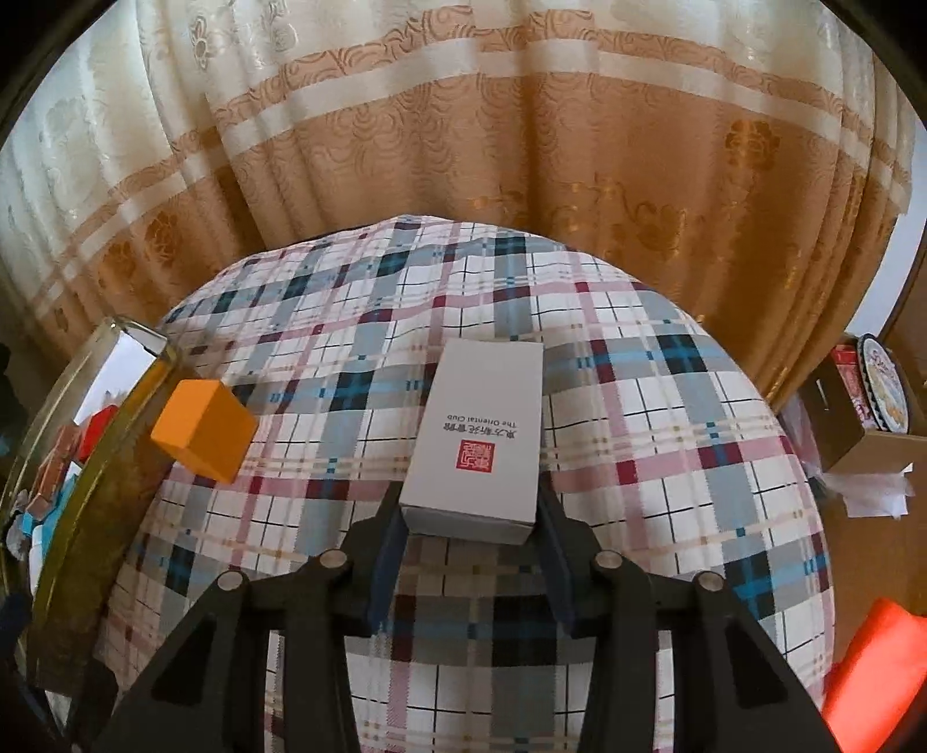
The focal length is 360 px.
Determine the physical width of the white box.
That'd be about 39 millimetres.

Please estimate how far the white box at (478, 441) lies from the orange cube at (203, 432).
Approximately 126 millimetres.

